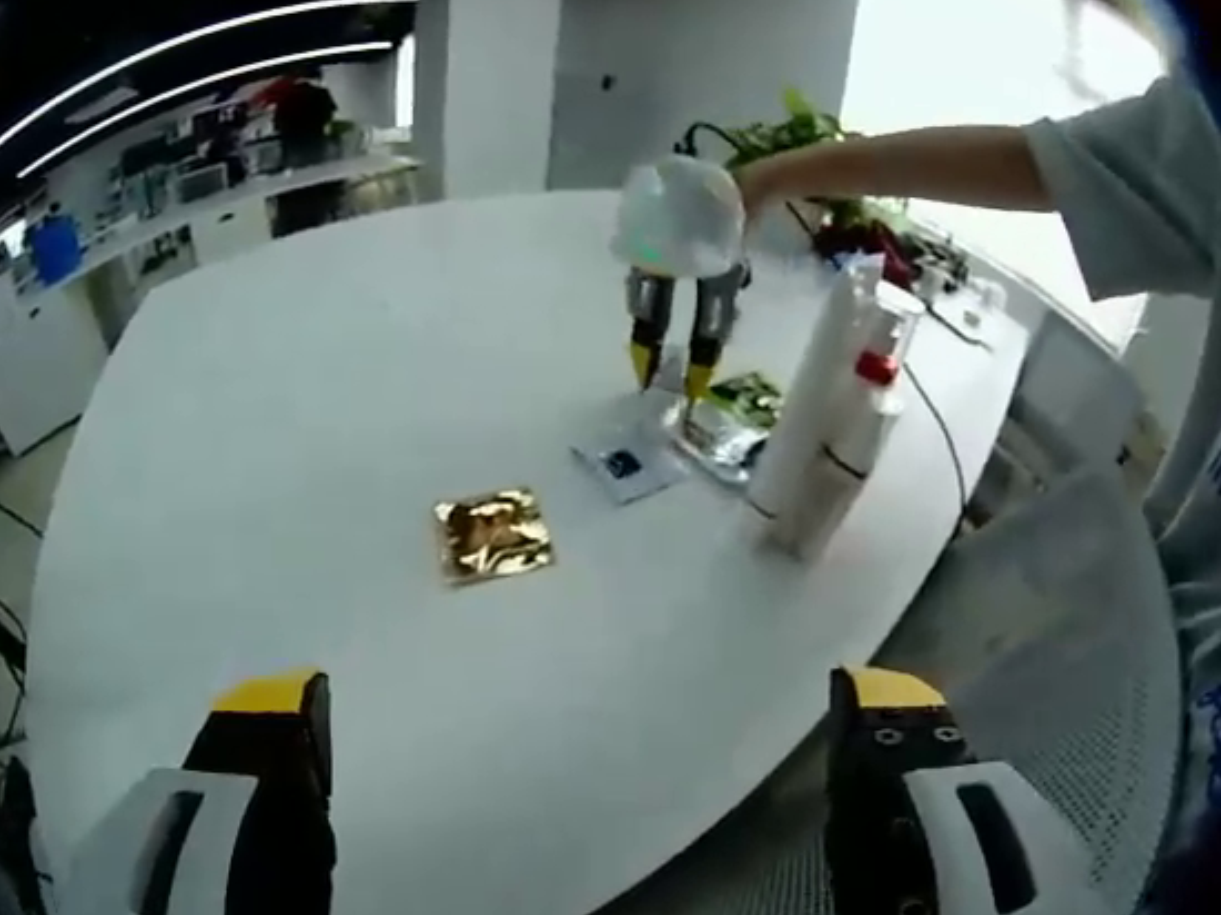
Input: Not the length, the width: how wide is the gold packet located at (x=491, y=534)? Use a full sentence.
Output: Side to side, the width of the gold packet located at (x=491, y=534) is about 6.3 centimeters.
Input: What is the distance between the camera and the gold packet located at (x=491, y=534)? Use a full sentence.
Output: Looking through the camera, the gold packet located at (x=491, y=534) is about 27.7 centimeters away.
